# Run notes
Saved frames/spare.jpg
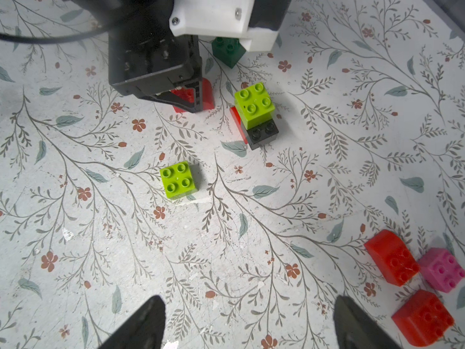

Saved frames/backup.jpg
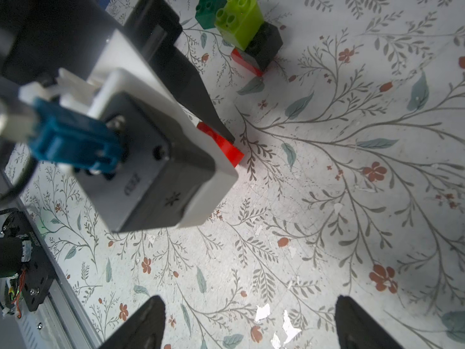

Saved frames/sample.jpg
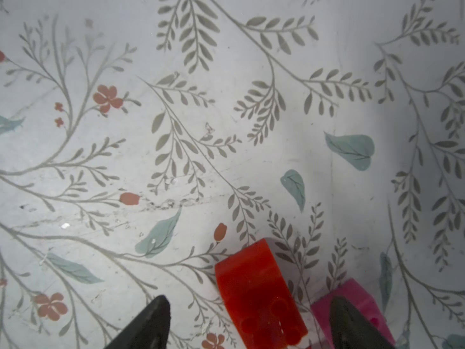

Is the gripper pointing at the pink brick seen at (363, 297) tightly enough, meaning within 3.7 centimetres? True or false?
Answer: false
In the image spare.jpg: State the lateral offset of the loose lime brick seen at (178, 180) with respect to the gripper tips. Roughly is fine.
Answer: left by 8 centimetres
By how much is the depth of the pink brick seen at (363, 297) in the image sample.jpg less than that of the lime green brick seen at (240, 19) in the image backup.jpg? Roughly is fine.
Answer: 7 centimetres
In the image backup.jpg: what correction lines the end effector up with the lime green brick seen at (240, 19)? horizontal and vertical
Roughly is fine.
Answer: left by 1 centimetre, up by 13 centimetres
